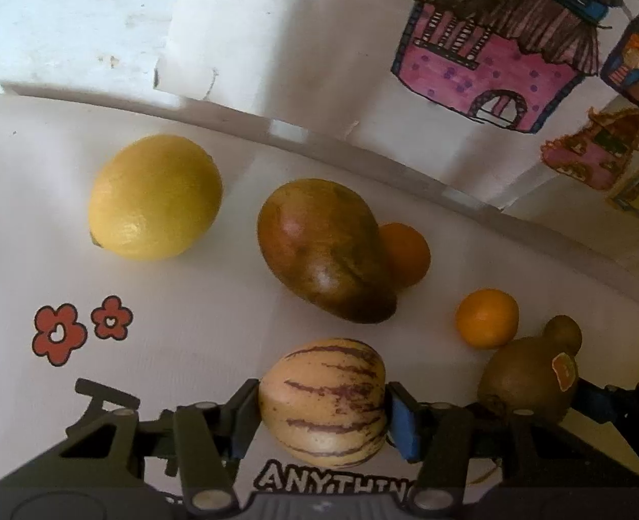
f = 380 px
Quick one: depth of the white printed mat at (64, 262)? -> 16.2 cm
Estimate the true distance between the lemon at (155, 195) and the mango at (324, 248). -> 7.2 cm
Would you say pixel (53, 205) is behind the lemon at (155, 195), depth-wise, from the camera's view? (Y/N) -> Y
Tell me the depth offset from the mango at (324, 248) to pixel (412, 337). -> 4.2 cm
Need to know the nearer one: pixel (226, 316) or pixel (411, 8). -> pixel (411, 8)
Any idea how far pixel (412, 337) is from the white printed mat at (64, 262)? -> 18.7 cm
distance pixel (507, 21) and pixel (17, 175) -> 26.3 cm
